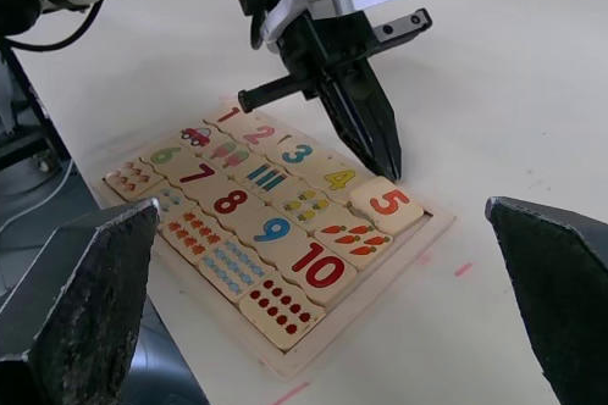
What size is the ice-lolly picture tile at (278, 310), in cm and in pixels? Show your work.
Actual span ≈ 2.8 cm
Edges: (260, 329), (301, 289)
Apparent span = sqrt((301 - 260)^2 + (329 - 289)^2) = 57 px
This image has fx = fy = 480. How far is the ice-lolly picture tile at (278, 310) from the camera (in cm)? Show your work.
Distance = focal length * actual span / apparent span = 480 * 2.8 / 57 = 23.6 cm
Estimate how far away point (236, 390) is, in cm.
20.6
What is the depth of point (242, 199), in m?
0.288
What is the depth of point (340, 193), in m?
0.281
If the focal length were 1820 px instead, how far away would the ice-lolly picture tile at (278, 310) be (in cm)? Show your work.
Distance = focal length * actual span / apparent span = 1820 * 2.8 / 57 = 89.4 cm
